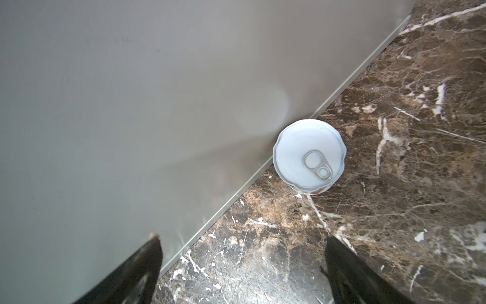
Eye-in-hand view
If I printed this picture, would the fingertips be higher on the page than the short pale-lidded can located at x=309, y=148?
No.
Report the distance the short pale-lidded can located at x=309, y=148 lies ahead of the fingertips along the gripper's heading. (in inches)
Estimated 4.1 in.
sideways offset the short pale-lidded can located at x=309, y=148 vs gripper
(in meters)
Just about 0.075 m to the right.
